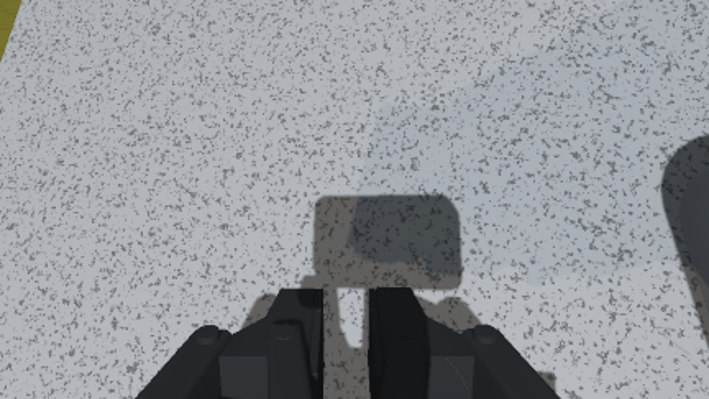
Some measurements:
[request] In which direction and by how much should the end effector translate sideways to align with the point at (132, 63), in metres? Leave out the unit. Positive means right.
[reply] -0.08
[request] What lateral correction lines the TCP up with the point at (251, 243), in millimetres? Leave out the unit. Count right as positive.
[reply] -30
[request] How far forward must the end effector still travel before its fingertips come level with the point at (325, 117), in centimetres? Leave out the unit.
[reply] 7
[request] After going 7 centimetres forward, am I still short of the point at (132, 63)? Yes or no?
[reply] Yes.
